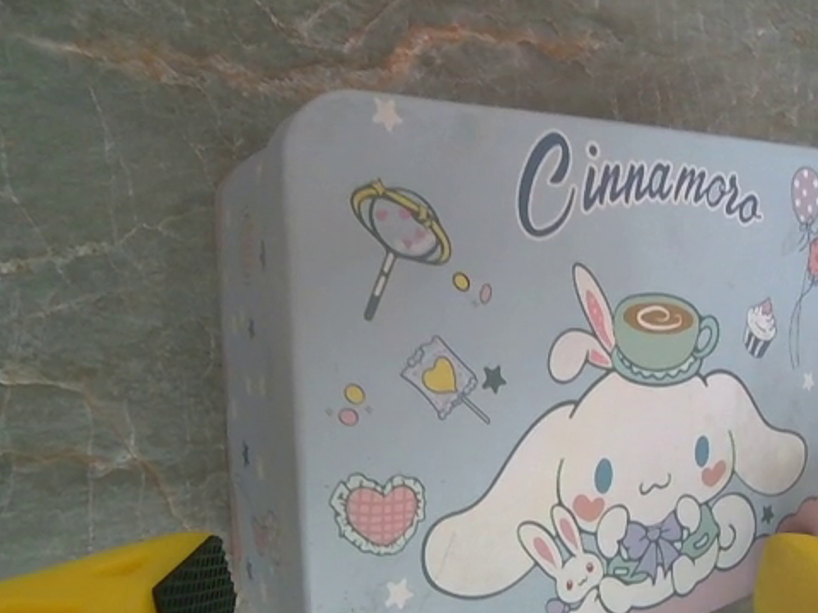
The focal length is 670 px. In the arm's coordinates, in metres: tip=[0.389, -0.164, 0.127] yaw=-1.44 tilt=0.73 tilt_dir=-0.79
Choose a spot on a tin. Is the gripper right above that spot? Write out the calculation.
Tin: pixel (525, 400)
Where the gripper would land: (370, 496)
Error right in the image ≈ 0.035 m
Error up in the image ≈ 0.015 m
Image right, in the arm's axes = (cos(yaw), sin(yaw)) = (cos(-1.44), sin(-1.44)) = (0.130, -0.991)
Image up, in the arm's axes = (-sin(yaw), cos(yaw)) = (0.991, 0.130)
Move = error right × image right + error up × image up = 0.035 × (0.130, -0.991) + 0.015 × (0.991, 0.130) = (0.019, -0.033) m
Goal = tip + move = (0.389, -0.164) + (0.019, -0.033) = (0.408, -0.197) m
Length of the move = √(0.019² + (-0.033)²) = 0.038 m
Lined up (within 0.02 m)? 0.038 ≥ 0.02, so no
